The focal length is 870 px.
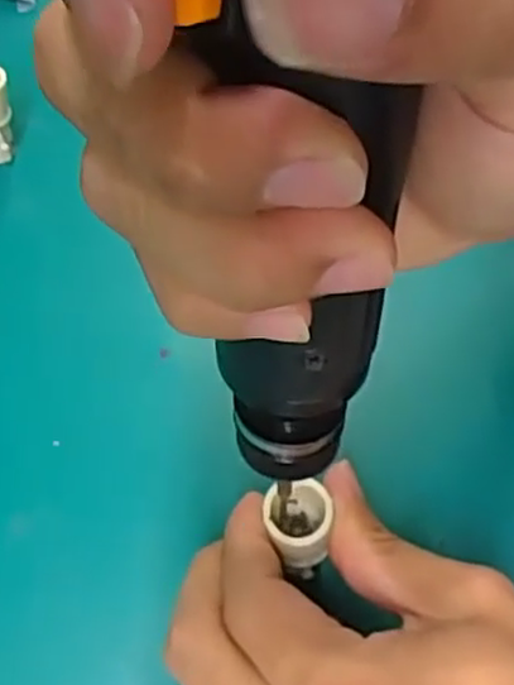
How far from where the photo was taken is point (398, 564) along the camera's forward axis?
231mm

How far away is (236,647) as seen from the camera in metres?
0.218

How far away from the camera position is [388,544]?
0.775 feet

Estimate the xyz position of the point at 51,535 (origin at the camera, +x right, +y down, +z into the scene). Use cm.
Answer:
(-6.4, 5.8, 27.5)

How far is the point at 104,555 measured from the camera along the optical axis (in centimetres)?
27.1

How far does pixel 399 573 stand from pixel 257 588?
0.037m

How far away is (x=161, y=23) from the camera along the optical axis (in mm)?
96

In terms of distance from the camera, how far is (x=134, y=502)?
0.278 metres

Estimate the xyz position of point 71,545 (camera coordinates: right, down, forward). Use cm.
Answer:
(-5.7, 6.1, 27.3)

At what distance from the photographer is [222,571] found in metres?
0.233

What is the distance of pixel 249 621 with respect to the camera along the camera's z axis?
0.216 m

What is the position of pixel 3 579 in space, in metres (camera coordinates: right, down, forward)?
(-0.077, 0.070, 0.270)

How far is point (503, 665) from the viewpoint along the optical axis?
19.9cm

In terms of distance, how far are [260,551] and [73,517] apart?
74mm

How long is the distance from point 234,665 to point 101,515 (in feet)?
0.255
